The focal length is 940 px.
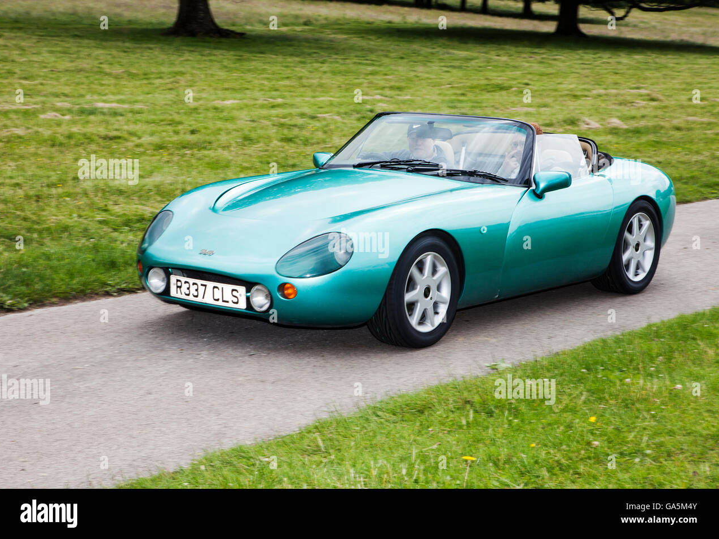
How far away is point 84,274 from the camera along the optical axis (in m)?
7.39

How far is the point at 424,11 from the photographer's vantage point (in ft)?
182

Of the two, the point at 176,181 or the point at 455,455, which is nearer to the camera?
the point at 455,455

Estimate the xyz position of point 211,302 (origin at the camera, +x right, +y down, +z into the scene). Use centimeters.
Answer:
(-87, 19, 551)

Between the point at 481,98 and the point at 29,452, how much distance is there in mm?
18124

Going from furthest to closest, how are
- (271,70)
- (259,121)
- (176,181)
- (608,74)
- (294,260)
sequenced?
(608,74) → (271,70) → (259,121) → (176,181) → (294,260)

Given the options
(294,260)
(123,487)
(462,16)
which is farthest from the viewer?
(462,16)

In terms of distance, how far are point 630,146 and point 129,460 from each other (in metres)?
14.1

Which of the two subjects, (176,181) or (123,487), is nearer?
(123,487)

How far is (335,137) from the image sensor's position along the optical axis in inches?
604

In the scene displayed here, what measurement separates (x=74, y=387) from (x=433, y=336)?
84.2 inches

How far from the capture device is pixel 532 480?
3700 mm

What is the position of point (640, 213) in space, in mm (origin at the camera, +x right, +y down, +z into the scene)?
(2197, -438, 7311)

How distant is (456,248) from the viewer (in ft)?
19.2

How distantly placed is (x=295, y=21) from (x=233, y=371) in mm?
40658

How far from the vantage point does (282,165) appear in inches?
511

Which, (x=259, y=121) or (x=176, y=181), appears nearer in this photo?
(x=176, y=181)

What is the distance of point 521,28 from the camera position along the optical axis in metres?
50.3

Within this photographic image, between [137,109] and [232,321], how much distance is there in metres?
10.8

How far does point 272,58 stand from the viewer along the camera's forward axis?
87.0 ft

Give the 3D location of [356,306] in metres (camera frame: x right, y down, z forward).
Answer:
(-0.02, 0.21, 5.38)

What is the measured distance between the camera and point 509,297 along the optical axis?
629 centimetres
